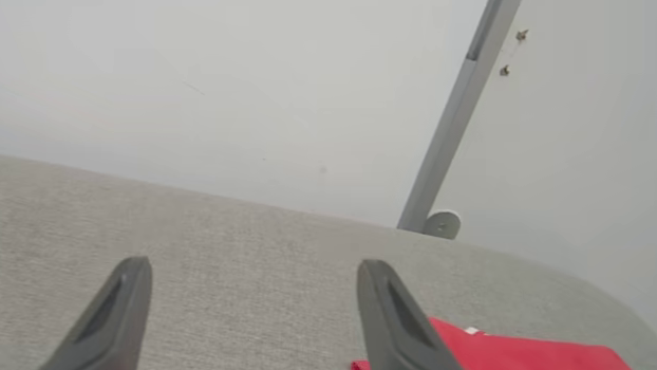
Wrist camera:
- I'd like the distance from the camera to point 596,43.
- 0.594 m
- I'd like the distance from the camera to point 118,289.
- 0.090 m
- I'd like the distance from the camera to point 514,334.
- 0.348 m
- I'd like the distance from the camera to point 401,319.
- 0.092 m
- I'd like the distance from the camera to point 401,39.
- 0.510 m
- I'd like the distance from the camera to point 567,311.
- 0.396 m
